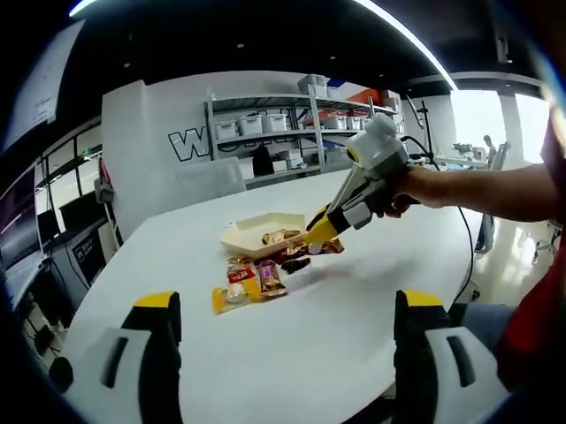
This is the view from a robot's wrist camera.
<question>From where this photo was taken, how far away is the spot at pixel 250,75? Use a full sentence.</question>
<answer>Looking through the camera, the spot at pixel 250,75 is about 2.48 meters away.</answer>
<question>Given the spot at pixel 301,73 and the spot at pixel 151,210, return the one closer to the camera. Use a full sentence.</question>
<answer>For the spot at pixel 301,73 versus the spot at pixel 151,210, closer to the camera is the spot at pixel 151,210.</answer>
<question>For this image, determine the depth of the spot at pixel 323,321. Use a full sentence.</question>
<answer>The spot at pixel 323,321 appears at a camera distance of 0.20 meters.</answer>
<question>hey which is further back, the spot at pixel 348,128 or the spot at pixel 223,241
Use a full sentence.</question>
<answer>Measured from the camera, the farther of the spot at pixel 348,128 and the spot at pixel 223,241 is the spot at pixel 348,128.</answer>
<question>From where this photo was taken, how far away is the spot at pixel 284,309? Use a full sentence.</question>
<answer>The scene depth at the spot at pixel 284,309 is 0.23 meters.</answer>
